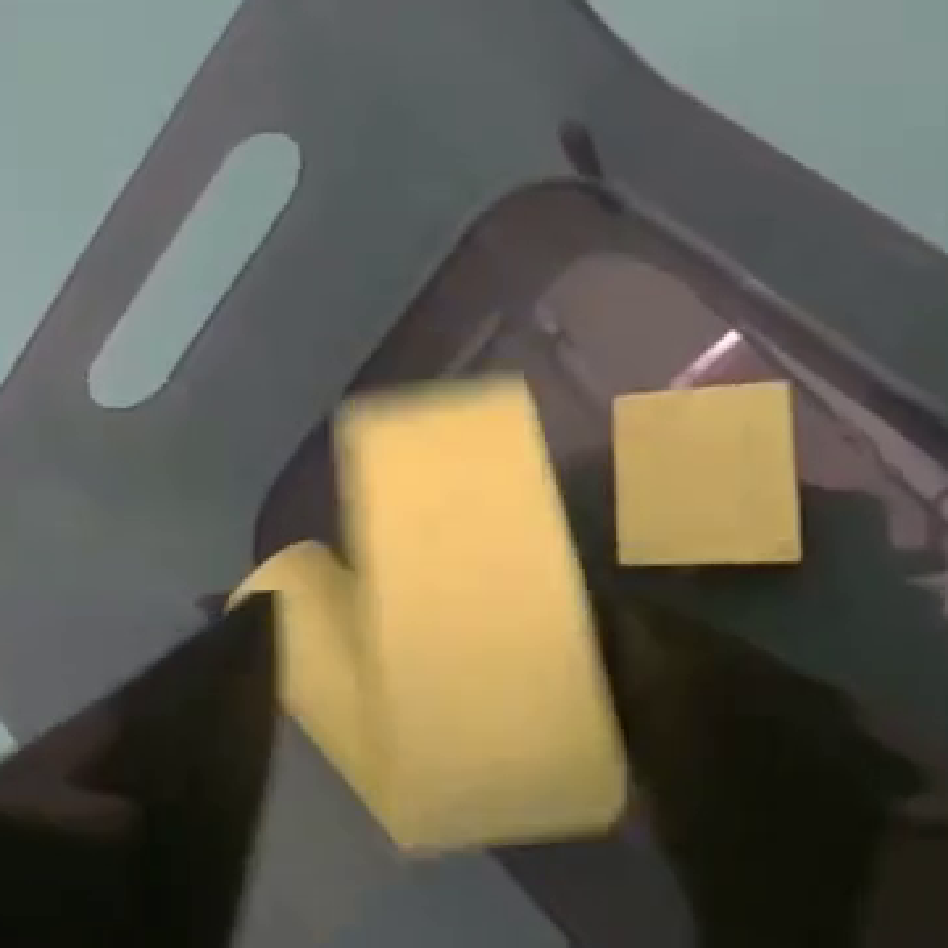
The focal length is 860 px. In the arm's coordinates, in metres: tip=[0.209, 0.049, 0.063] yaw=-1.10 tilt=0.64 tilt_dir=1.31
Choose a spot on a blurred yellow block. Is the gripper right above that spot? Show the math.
Blurred yellow block: at (475, 620)
Where the gripper would land: (441, 622)
Error right in the image ≈ 0.006 m
Error up in the image ≈ 0.000 m
Image right, in the arm's axes = (cos(yaw), sin(yaw)) = (cos(-1.10), sin(-1.10)) = (0.454, -0.891)
Image up, in the arm's axes = (-sin(yaw), cos(yaw)) = (0.891, 0.454)
Move = error right · image right + error up · image up = 0.006 · (0.454, -0.891) + 0.000 · (0.891, 0.454) = (0.003, -0.005) m
New position = tip + move = (0.209, 0.049) + (0.003, -0.005) = (0.212, 0.044) m
Length of the move = √(0.003² + (-0.005)²) = 0.006 m
Lined up (within 0.02 m)? 0.006 < 0.02, so yes
